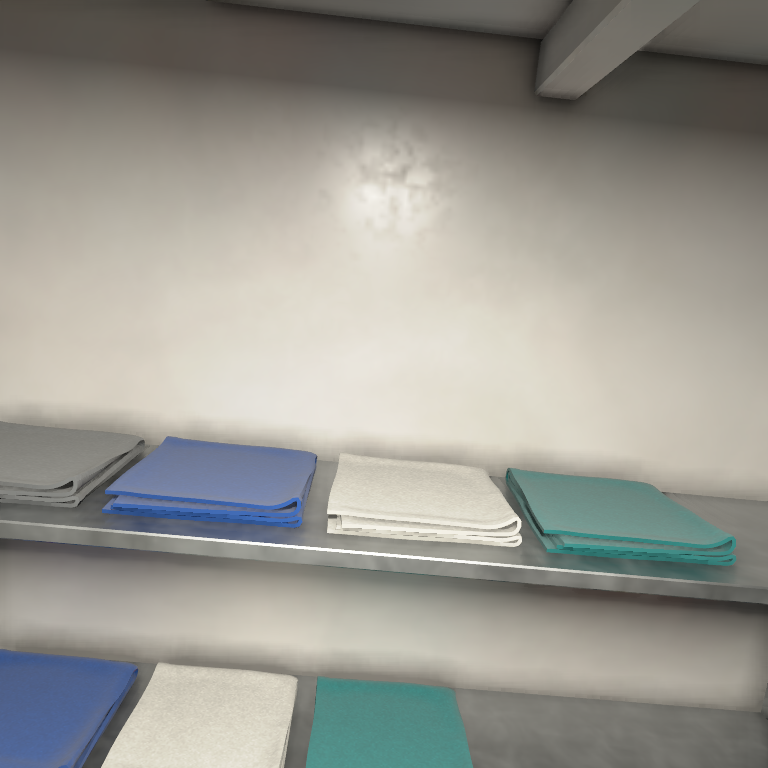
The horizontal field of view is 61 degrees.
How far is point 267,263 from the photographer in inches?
35.77

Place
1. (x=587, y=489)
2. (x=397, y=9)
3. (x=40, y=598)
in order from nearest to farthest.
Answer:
(x=397, y=9), (x=587, y=489), (x=40, y=598)

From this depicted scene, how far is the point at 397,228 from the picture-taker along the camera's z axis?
0.903 meters

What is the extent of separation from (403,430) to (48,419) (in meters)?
0.513

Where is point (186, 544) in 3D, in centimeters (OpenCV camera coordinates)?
(-20.0, 16.3, 66.5)

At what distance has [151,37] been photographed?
2.799 feet

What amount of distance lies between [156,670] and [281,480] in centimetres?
39.9

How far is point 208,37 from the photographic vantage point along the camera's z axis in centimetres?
85.4

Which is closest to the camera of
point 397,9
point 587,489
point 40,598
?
point 397,9

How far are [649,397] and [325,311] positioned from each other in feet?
1.592

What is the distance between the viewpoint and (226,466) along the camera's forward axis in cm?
82.8

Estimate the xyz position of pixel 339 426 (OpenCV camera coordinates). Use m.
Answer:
(-0.065, 0.062, 0.953)

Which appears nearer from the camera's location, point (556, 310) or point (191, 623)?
point (556, 310)

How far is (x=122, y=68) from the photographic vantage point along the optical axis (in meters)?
0.859

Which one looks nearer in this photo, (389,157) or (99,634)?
(389,157)

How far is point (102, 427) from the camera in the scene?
94.8 centimetres

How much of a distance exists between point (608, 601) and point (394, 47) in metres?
0.860

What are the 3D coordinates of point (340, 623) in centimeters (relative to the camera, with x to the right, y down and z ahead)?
(-6.7, 37.0, 101.1)

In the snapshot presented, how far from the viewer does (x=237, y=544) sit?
2.183 feet

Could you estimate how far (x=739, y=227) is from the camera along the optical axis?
2.985 ft

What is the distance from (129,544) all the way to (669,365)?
0.750 metres

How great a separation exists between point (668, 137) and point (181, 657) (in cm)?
104.0

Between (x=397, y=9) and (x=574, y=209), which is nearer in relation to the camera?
(x=397, y=9)
